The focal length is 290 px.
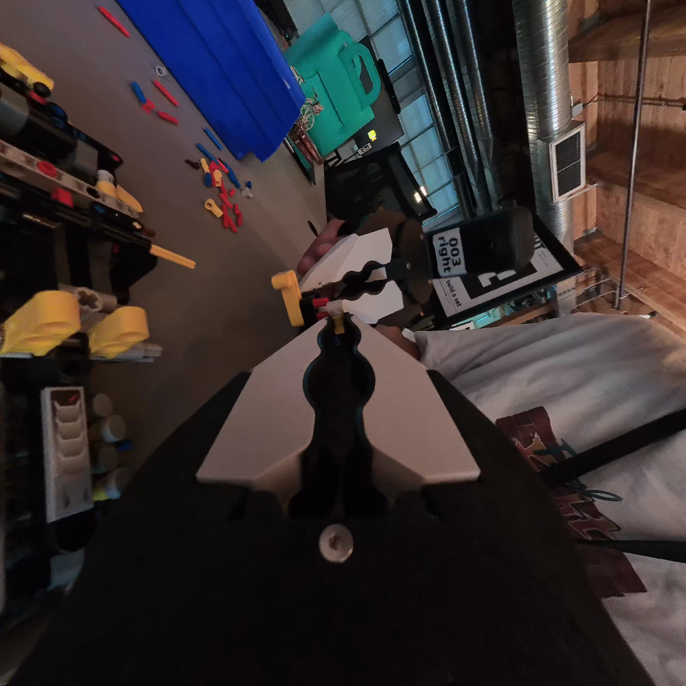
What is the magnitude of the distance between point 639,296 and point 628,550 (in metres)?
4.678

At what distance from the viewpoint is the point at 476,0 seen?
3.800 meters

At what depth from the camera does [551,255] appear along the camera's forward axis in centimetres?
65.6

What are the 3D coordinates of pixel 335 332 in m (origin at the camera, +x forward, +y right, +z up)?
(0.150, -0.004, 0.006)

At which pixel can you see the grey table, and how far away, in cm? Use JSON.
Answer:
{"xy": [230, 297], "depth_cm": 23.5}

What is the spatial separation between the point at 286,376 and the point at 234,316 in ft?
0.515

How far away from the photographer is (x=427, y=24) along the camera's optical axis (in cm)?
470.9

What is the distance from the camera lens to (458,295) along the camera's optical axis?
728 millimetres

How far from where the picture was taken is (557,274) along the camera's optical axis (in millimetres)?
635

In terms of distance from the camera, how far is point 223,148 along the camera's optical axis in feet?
1.162

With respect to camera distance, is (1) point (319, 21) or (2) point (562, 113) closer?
(1) point (319, 21)

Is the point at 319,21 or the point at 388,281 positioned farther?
the point at 319,21

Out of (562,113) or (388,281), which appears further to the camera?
(562,113)

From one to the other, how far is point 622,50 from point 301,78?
325.0cm

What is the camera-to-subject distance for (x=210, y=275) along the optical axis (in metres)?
0.226

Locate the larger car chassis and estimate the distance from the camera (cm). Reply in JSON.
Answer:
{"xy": [74, 193], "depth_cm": 12.5}

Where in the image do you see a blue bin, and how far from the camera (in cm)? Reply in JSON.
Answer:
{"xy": [222, 70], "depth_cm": 31.0}

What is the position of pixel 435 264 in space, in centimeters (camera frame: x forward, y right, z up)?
(26.7, 8.5, 7.3)

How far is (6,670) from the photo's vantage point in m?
0.064

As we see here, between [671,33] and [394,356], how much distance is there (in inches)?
148.51
